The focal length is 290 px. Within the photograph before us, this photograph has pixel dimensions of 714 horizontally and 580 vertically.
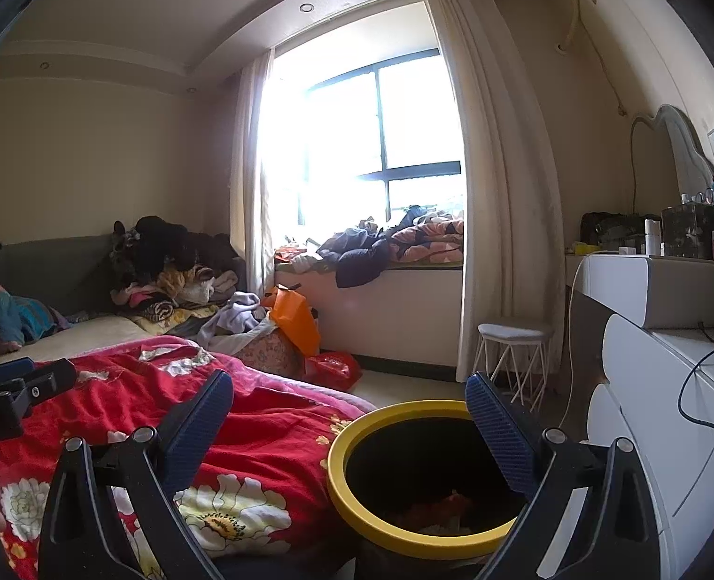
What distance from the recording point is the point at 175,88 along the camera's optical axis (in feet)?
6.507

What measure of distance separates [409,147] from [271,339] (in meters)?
1.904

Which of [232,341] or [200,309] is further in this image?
[200,309]

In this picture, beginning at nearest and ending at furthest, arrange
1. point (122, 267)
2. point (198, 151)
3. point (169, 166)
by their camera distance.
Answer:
point (122, 267) → point (169, 166) → point (198, 151)

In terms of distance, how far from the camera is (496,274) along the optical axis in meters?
1.278

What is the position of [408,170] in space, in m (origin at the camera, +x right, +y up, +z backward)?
(0.441, 1.010, -2.263)

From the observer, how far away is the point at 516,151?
3.768ft

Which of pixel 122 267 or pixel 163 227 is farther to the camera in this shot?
pixel 163 227

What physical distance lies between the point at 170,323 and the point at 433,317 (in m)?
1.628

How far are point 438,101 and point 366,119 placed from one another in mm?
716

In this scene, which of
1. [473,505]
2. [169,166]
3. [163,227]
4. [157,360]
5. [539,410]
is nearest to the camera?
[473,505]

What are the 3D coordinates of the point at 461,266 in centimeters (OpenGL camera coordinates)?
(55.8, 12.6, -146.9)

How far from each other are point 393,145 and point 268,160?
3.554ft

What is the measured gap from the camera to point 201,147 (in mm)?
2527

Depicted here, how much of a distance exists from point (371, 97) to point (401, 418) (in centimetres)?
282.2

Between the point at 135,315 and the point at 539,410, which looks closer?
the point at 539,410

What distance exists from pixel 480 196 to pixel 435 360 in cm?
95.0

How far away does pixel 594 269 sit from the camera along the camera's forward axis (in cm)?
69.6

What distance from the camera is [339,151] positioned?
8.444 ft

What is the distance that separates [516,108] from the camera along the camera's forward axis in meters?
1.094

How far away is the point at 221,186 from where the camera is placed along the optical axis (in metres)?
2.435

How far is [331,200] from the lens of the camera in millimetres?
2643

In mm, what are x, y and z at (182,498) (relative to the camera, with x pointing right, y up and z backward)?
(-180, -216, -198)
